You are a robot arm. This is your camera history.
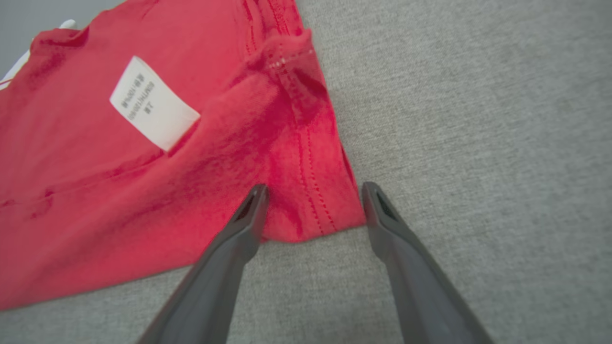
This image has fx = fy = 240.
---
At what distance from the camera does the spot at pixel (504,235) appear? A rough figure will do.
about 0.08m
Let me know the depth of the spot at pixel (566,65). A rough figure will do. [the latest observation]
about 0.10m
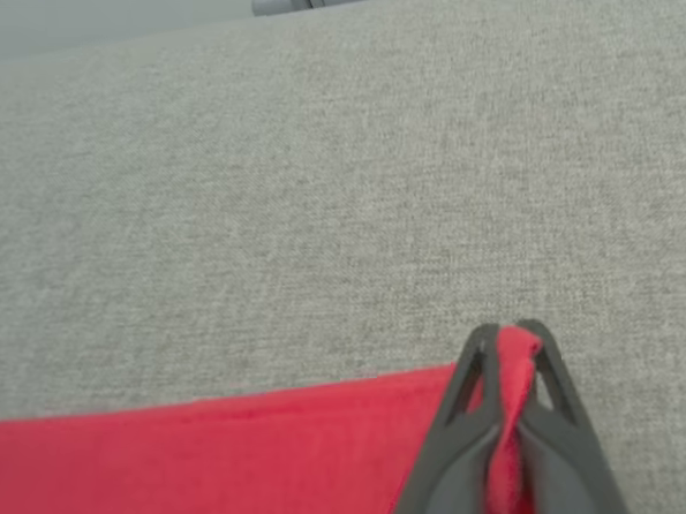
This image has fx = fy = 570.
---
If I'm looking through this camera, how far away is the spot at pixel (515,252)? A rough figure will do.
about 0.14m
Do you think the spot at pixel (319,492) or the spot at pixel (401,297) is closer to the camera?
the spot at pixel (319,492)
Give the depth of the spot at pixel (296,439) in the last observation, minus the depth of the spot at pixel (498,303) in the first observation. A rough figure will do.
0.05m
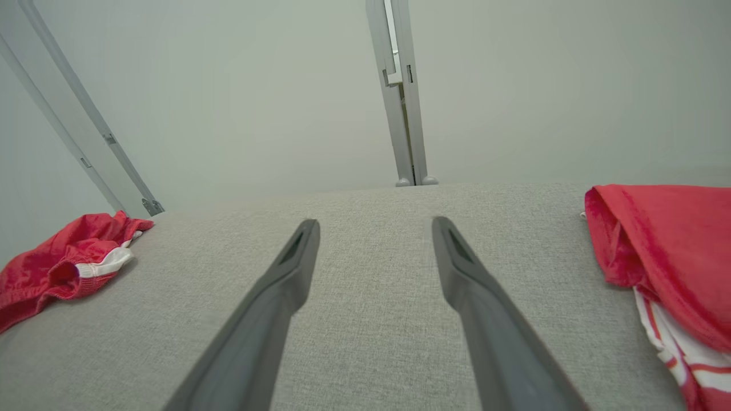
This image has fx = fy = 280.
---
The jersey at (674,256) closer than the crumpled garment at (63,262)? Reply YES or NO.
YES
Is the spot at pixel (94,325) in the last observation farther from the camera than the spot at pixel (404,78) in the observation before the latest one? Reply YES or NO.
YES
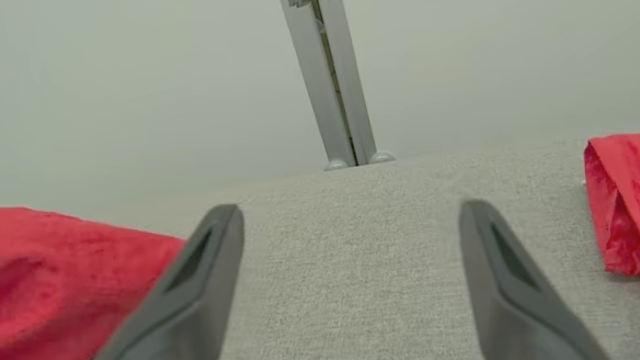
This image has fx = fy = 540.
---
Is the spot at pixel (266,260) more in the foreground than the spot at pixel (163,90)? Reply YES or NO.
YES
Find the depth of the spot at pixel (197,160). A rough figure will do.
about 0.86m
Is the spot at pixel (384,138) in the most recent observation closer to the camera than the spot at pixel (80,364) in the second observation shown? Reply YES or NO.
NO
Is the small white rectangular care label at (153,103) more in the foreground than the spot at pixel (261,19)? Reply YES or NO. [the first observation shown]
YES
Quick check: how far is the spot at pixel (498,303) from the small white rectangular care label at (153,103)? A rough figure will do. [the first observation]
about 0.15m
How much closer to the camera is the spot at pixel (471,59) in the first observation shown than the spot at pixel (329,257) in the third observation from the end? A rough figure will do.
0.05m
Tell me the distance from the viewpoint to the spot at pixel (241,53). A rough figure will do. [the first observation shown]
about 0.14m
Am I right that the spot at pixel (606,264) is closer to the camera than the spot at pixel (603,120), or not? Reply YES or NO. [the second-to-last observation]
YES
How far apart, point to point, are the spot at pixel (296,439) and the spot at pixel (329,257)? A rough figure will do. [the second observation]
about 0.05m
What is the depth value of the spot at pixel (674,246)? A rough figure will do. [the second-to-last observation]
about 0.18m
